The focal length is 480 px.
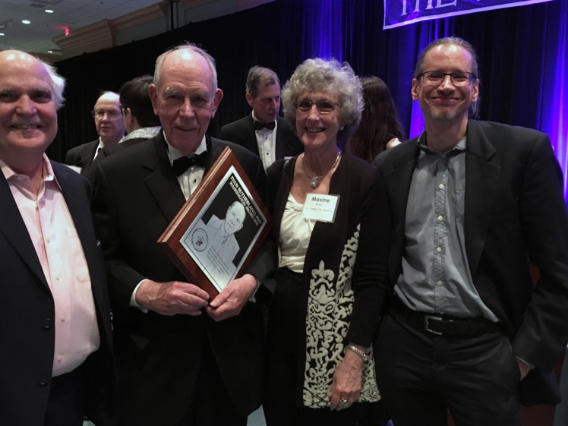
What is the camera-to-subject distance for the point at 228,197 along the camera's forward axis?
4.67 ft

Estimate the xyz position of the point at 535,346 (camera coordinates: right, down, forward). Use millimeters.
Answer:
(767, 408, 1471)

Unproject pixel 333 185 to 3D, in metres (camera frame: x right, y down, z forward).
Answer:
(0.17, -0.09, 1.60)

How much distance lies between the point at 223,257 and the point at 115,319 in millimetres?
416

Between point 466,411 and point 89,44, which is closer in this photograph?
point 466,411

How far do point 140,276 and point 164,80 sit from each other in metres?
0.60

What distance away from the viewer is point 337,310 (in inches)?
61.8

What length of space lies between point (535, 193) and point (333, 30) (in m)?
5.23

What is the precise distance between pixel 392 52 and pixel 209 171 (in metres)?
4.63

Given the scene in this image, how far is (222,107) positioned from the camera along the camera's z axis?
8099mm

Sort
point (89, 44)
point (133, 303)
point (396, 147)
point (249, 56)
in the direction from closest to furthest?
point (133, 303)
point (396, 147)
point (249, 56)
point (89, 44)

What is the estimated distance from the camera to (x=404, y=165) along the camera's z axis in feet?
5.42

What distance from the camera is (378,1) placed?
555 cm

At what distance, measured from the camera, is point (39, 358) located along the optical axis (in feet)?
3.89

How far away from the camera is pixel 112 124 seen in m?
3.66

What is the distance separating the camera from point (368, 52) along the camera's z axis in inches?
226

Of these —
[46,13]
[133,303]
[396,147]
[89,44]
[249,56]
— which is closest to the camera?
[133,303]

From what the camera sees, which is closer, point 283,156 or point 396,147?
point 396,147

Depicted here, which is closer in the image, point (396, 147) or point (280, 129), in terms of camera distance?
point (396, 147)

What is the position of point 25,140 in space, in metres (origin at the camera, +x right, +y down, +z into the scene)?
(-0.67, -0.19, 1.24)

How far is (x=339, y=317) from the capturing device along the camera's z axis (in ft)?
5.16

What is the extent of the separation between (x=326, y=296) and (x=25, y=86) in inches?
41.8

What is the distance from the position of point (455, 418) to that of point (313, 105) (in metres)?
1.14
